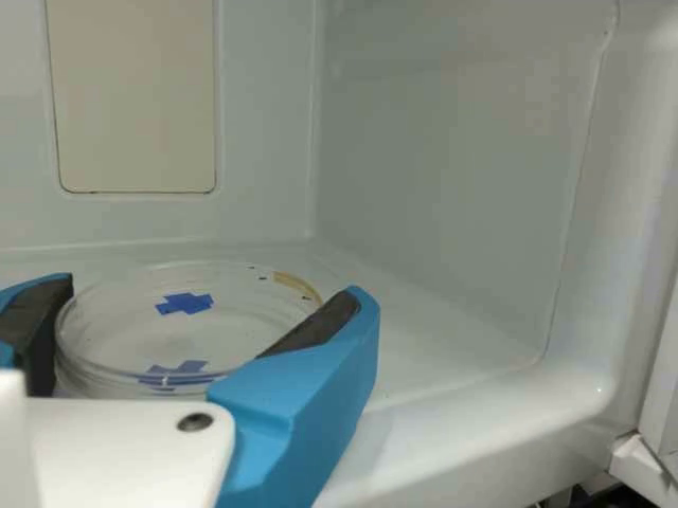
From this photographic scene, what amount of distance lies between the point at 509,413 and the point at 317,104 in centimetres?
28.4

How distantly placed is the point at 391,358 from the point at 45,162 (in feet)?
0.863

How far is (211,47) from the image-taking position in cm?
33.8

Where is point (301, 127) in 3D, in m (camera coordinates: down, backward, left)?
(-0.103, -0.377, 0.034)

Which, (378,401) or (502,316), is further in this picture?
(502,316)

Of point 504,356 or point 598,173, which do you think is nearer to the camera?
point 598,173

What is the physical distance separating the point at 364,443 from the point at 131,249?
10.36 inches

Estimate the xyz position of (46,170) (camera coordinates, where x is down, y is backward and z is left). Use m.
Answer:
(-0.055, -0.310, 0.197)

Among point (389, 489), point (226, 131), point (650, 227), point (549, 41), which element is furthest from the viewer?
point (226, 131)

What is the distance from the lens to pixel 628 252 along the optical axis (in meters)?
0.170

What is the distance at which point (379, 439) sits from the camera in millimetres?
150

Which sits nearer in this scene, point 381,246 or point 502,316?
point 502,316

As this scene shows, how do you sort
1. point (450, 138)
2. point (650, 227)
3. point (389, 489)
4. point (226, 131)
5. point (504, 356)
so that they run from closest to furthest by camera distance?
point (389, 489) < point (650, 227) < point (504, 356) < point (450, 138) < point (226, 131)

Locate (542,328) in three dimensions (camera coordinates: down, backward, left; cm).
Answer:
(3.3, -20.5, -8.8)

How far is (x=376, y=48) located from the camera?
0.308 metres

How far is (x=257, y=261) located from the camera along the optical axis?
35.8cm

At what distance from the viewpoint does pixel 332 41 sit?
1.160 feet

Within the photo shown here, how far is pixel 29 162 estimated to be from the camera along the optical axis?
304 millimetres

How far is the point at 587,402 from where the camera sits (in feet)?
0.592

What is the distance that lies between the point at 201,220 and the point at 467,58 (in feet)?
0.758

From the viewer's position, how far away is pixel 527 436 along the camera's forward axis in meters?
0.162

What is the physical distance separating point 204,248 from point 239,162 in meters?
0.074

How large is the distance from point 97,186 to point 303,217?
15.5cm
